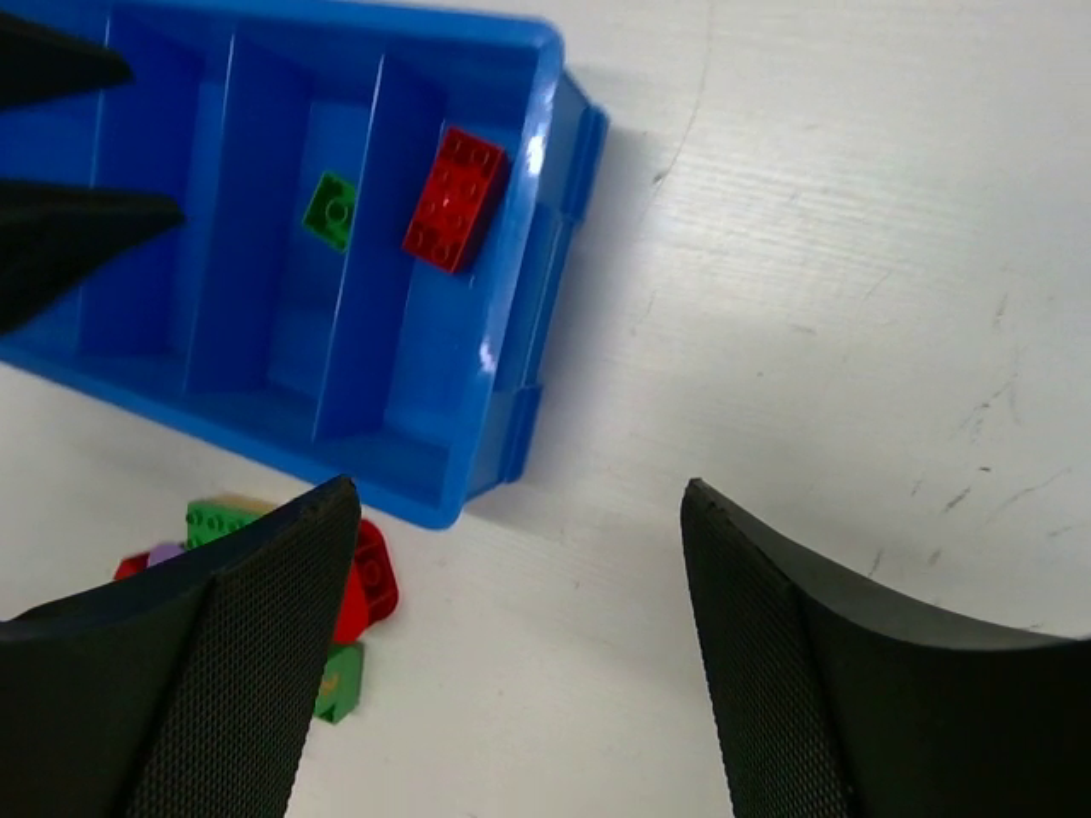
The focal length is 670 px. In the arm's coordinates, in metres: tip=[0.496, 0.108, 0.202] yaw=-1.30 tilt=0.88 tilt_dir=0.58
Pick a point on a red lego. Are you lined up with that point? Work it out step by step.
Red lego: at (467, 179)
Spot straight below the gripper: (663, 431)
Offset right in the picture ≈ -0.089 m
Offset up in the picture ≈ 0.118 m
Picture right, in the arm's axes = (cos(yaw), sin(yaw)) = (cos(-1.30), sin(-1.30)) = (0.267, -0.964)
Picture up, in the arm's axes = (-sin(yaw), cos(yaw)) = (0.964, 0.267)
Move = offset right * picture right + offset up * picture up = -0.089 * (0.267, -0.964) + 0.118 * (0.964, 0.267) = (0.090, 0.117) m
Goal = tip + move = (0.496, 0.108) + (0.090, 0.117) = (0.586, 0.225) m
Distance to move = sqrt(0.090^2 + 0.117^2) = 0.148 m
Lined up (within 0.02 m)? 0.148 >= 0.02, so no
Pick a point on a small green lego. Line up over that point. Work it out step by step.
Small green lego: at (331, 212)
Spot straight below the gripper: (663, 431)
Offset right in the picture ≈ -0.168 m
Offset up in the picture ≈ 0.110 m
Picture right, in the arm's axes = (cos(yaw), sin(yaw)) = (cos(-1.30), sin(-1.30)) = (0.267, -0.964)
Picture up, in the arm's axes = (-sin(yaw), cos(yaw)) = (0.964, 0.267)
Move = offset right * picture right + offset up * picture up = -0.168 * (0.267, -0.964) + 0.110 * (0.964, 0.267) = (0.061, 0.191) m
Goal = tip + move = (0.496, 0.108) + (0.061, 0.191) = (0.557, 0.299) m
Distance to move = sqrt(0.061^2 + 0.191^2) = 0.201 m
Lined up already (within 0.02 m)? 0.201 >= 0.02, so no
